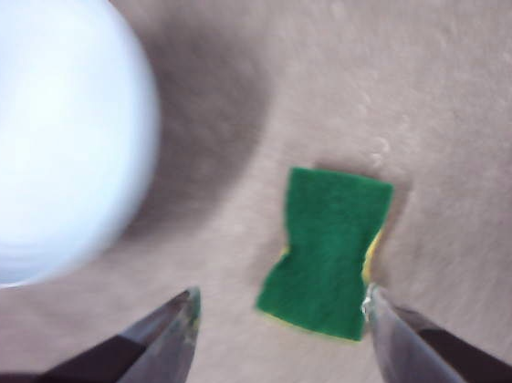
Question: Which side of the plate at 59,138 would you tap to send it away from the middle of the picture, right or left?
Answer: Right.

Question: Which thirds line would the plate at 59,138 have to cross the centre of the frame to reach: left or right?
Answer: Right.

